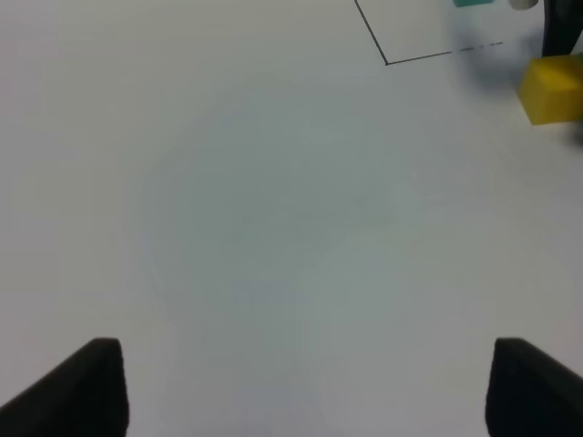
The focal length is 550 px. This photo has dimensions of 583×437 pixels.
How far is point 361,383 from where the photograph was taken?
1.119 feet

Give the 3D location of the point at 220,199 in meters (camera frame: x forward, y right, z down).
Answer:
(0.437, -0.060, -0.018)

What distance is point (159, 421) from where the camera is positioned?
0.33m

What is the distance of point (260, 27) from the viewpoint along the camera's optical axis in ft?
1.93

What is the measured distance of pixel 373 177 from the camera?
45.1 centimetres

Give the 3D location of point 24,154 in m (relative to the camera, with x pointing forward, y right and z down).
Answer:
(0.470, -0.230, -0.057)

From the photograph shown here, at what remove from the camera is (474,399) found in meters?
0.12

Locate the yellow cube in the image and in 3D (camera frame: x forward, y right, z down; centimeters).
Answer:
(551, 88), at (46.7, 21.3, -11.2)

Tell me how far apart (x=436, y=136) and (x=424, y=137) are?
0.01 meters

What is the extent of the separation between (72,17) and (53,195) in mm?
263

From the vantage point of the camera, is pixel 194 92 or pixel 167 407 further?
pixel 194 92

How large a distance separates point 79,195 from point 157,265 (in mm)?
99

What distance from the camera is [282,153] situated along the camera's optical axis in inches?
18.47

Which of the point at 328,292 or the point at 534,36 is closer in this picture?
the point at 328,292

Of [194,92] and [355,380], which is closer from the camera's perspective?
[355,380]

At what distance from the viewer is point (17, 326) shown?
36.7 centimetres

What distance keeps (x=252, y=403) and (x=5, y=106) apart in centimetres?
36.8

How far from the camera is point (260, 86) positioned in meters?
0.53
